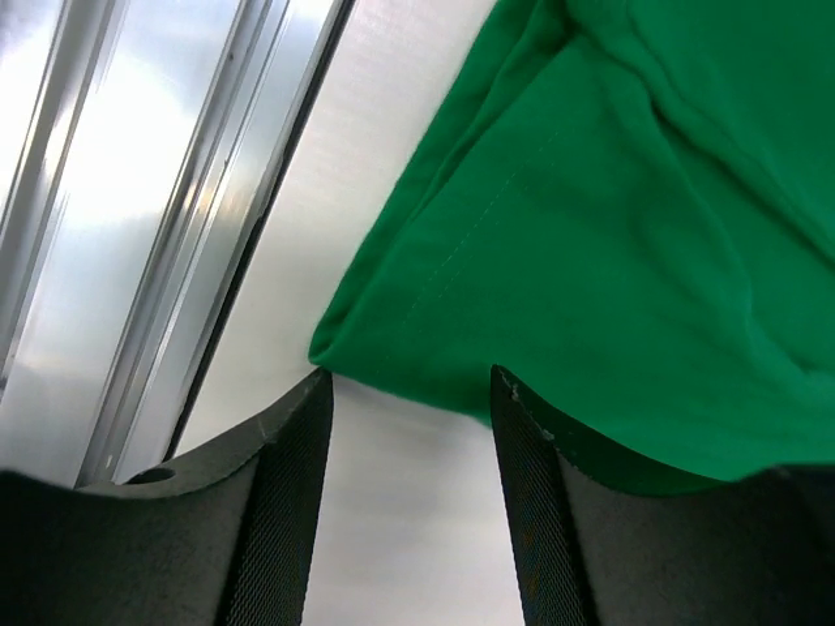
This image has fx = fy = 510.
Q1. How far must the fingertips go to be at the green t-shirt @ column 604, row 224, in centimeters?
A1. 8.0 cm

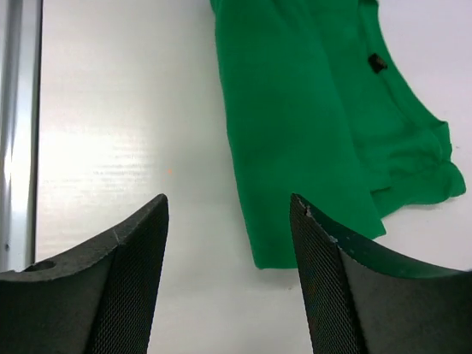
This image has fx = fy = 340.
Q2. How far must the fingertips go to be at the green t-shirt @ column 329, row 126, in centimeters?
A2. 11.0 cm

